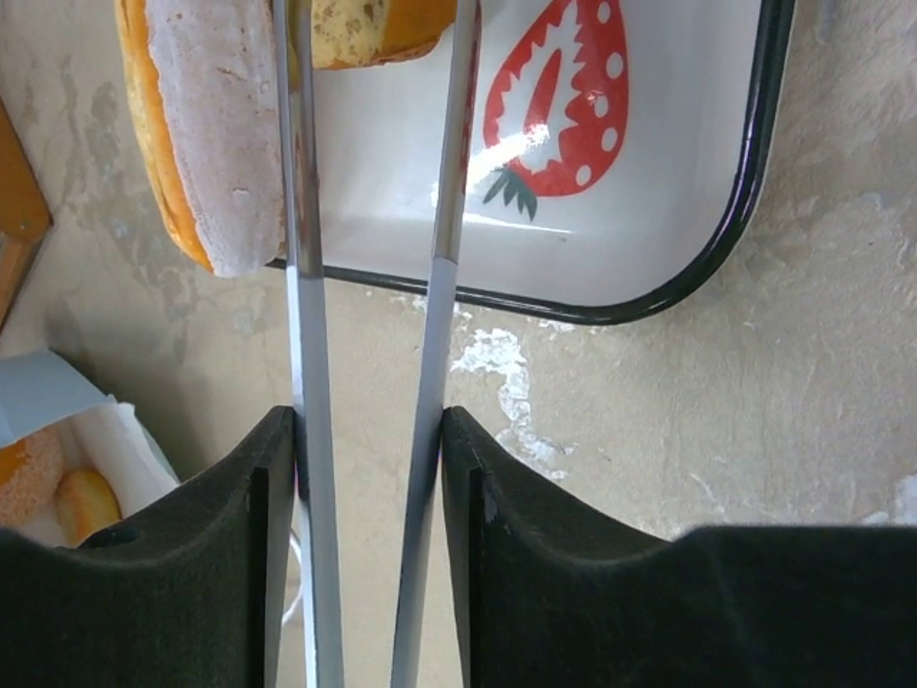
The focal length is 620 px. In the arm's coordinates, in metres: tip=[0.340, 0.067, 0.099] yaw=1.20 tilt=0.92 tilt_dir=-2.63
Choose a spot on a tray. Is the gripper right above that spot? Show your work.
Tray: pixel (675, 273)
Spot straight below the gripper: (556, 334)
Error right in the image ≈ 0.040 m
Error up in the image ≈ 0.030 m
Image right, in the arm's axes = (cos(yaw), sin(yaw)) = (cos(1.20), sin(1.20)) = (0.362, 0.932)
Image up, in the arm's axes = (-sin(yaw), cos(yaw)) = (-0.932, 0.362)
Move = error right × image right + error up × image up = 0.040 × (0.362, 0.932) + 0.030 × (-0.932, 0.362) = (-0.013, 0.048) m
Goal = tip + move = (0.340, 0.067) + (-0.013, 0.048) = (0.327, 0.115) m
Distance to move = √((-0.013)² + 0.048²) = 0.050 m
Lined up (within 0.02 m)? 0.050 ≥ 0.02, so no
